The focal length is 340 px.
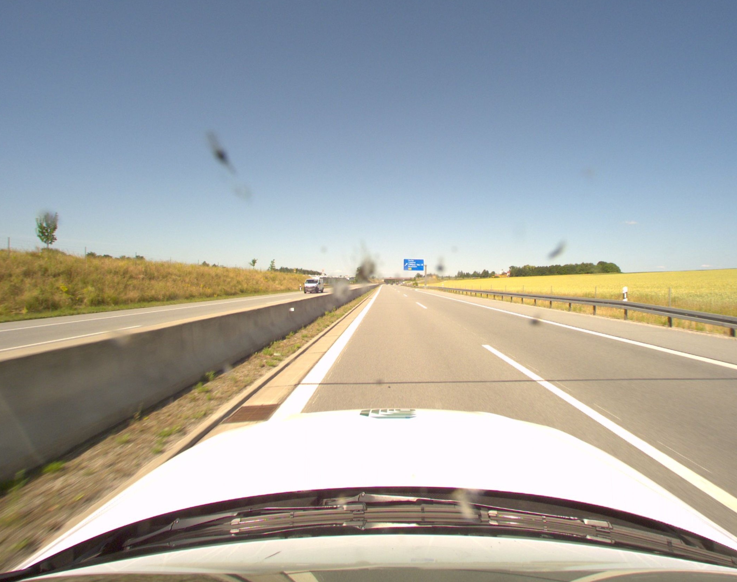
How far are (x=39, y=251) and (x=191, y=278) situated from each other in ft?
44.1

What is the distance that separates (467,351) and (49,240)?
3783cm

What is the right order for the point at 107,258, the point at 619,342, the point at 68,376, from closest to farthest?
the point at 68,376 < the point at 619,342 < the point at 107,258

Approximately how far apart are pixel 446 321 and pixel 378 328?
3175mm

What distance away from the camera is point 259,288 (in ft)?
170

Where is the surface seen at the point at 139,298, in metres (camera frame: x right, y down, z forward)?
(-17.23, 0.52, 26.51)

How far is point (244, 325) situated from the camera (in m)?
7.32

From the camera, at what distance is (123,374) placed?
398 cm

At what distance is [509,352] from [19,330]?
567 inches

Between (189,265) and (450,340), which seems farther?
(189,265)

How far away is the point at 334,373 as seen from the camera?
598cm

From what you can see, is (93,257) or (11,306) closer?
(11,306)

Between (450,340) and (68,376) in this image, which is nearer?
(68,376)

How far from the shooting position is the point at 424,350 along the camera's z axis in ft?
24.7

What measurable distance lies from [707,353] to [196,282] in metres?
39.7

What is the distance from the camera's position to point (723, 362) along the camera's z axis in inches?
232

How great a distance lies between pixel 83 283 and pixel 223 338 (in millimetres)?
24078

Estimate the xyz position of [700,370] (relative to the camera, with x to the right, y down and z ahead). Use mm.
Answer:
(5520, 1294, 5439)

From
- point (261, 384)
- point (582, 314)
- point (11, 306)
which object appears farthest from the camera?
point (11, 306)

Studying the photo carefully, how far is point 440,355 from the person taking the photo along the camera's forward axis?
6951mm

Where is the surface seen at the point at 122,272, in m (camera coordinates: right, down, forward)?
(-20.25, -1.57, 29.01)

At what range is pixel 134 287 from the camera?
2738 centimetres

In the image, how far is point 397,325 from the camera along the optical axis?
12.1 metres
